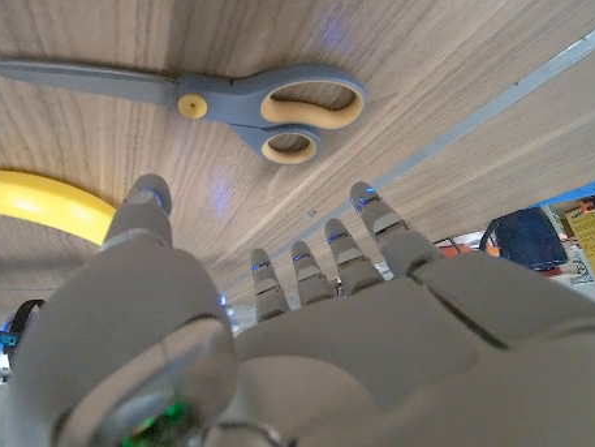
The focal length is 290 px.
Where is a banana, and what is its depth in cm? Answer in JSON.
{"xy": [18, 194], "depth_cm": 21.5}
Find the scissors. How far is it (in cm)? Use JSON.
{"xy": [236, 102], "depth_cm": 16.5}
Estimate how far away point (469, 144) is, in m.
0.25
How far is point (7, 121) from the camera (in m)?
0.18
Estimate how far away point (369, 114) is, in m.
0.20
